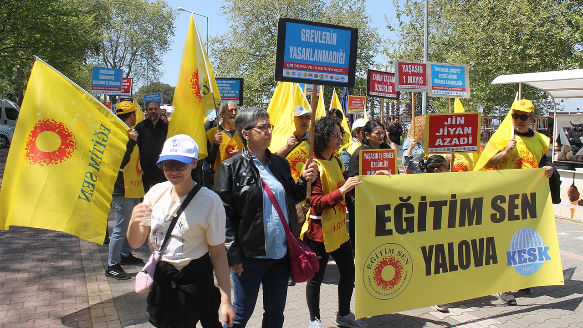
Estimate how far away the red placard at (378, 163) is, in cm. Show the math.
Edge pixels: (359, 162), (397, 161)
True span ≈ 34.2 cm
Apparent span = √((397 - 359)² + (162 - 161)²) = 38 px
Focal length ≈ 490 px
Depth = focal length × true span / apparent span = 490 × 34.2 / 38 = 441.0 cm
